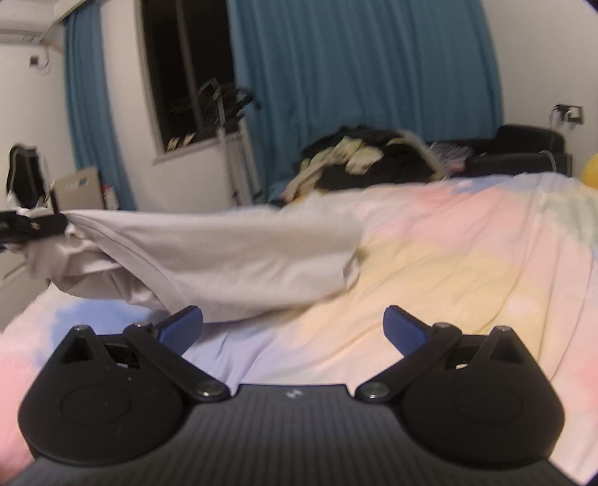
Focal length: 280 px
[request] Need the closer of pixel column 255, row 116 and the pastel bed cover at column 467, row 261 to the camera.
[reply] That would be the pastel bed cover at column 467, row 261.
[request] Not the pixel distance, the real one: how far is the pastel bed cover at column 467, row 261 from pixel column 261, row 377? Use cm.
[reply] Estimated: 29.7 cm.
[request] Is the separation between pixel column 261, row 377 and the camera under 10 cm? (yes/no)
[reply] no
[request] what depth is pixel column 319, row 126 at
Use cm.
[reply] Estimated at 153.4 cm.
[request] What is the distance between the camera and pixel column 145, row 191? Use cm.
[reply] I'd estimate 178.6 cm.
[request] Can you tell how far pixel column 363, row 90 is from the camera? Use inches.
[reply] Looks like 55.5 in.
